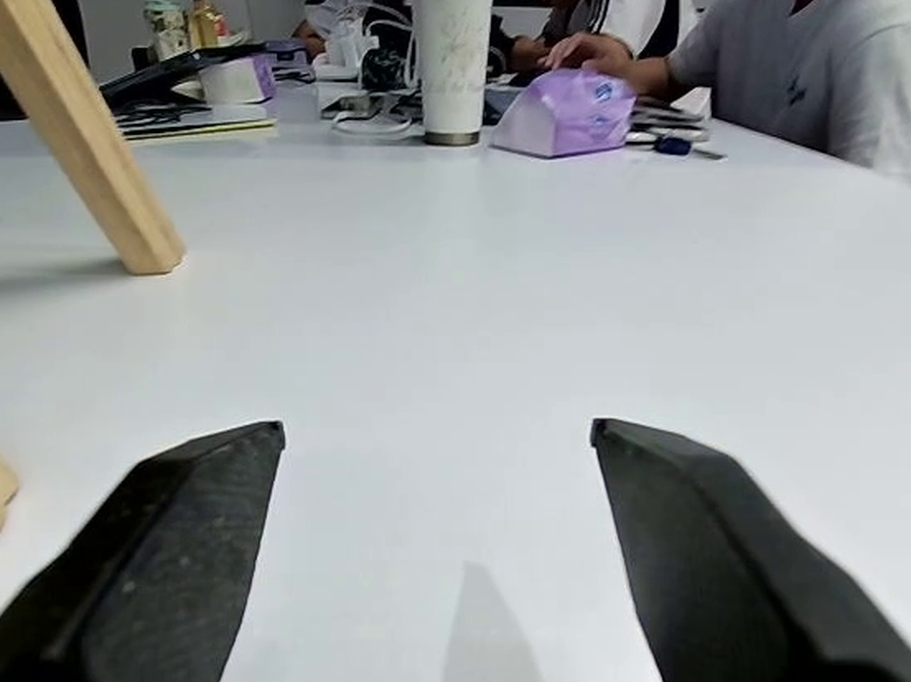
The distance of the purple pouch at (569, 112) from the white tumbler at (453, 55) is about 12.7 cm.
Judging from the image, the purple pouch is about 12.5 cm long.
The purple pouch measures 7.8 cm across.
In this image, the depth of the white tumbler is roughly 48.8 cm.
